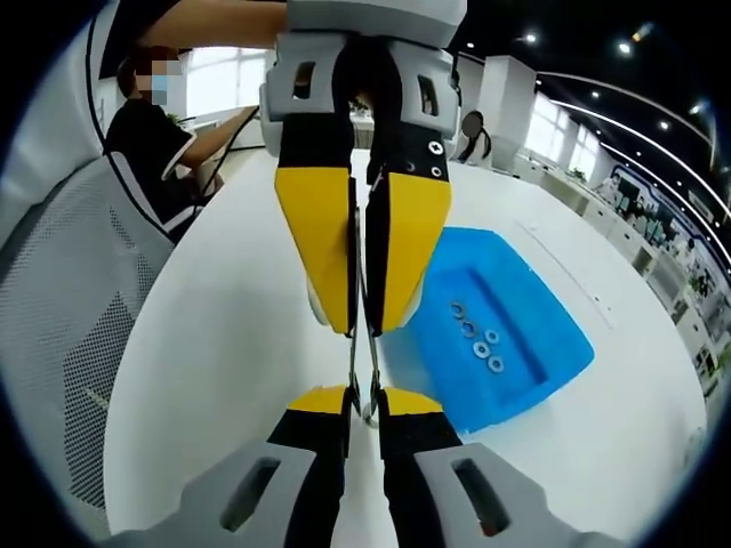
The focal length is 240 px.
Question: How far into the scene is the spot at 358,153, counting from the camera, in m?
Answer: Close to 0.638 meters.

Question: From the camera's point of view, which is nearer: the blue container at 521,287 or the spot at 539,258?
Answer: The blue container at 521,287 is closer to the camera.

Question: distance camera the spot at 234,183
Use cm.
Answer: 39.6 centimeters from the camera.

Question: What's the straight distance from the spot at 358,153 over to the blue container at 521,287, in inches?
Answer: 23.8 inches or so.

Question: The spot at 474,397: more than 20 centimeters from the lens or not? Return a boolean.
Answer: False

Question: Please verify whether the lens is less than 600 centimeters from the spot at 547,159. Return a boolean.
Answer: True

